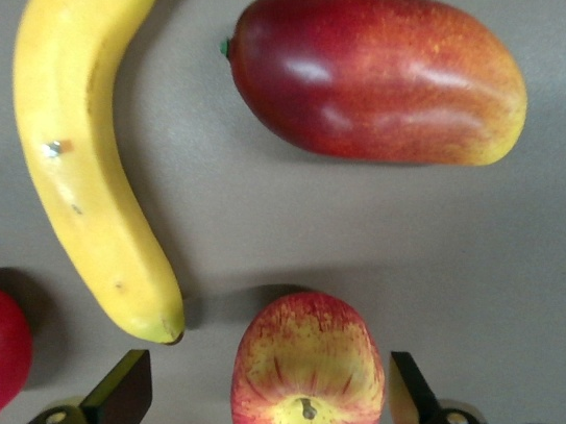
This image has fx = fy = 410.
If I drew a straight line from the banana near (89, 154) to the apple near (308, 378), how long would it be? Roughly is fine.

13 centimetres or so.

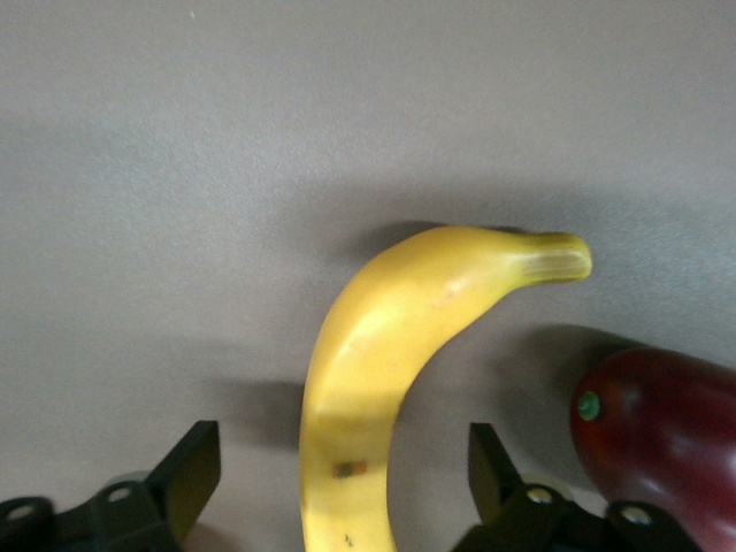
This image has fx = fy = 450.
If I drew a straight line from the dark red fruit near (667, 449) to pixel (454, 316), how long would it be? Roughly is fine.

7 centimetres or so.

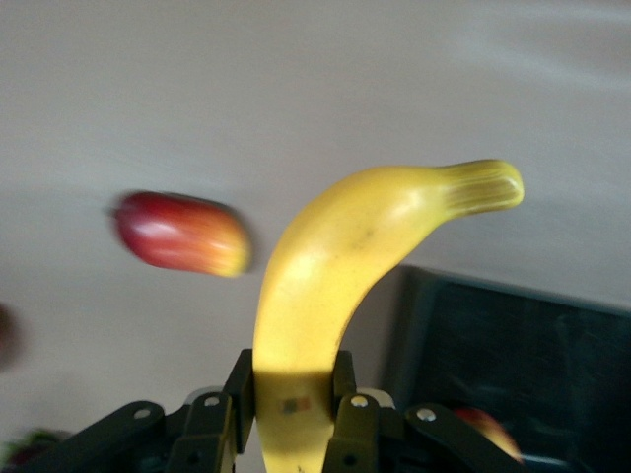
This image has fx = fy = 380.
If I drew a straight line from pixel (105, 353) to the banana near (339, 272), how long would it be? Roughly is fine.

36 centimetres or so.

